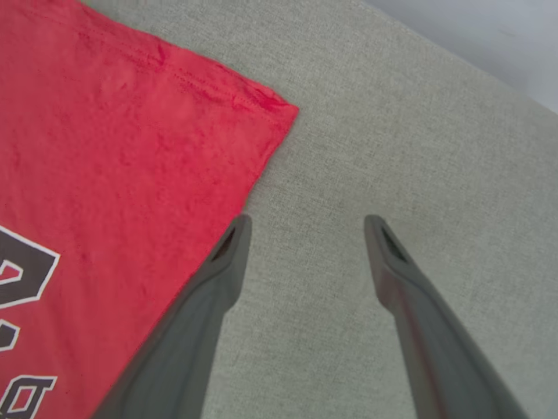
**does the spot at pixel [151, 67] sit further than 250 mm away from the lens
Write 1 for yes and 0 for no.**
0

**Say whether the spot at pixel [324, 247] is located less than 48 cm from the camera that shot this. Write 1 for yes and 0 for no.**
1

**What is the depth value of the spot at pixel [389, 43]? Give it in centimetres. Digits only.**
20.6

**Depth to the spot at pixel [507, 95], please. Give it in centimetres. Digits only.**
22.2

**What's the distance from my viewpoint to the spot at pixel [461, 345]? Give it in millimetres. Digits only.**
58

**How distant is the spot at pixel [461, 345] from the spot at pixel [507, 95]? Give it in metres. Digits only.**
0.259

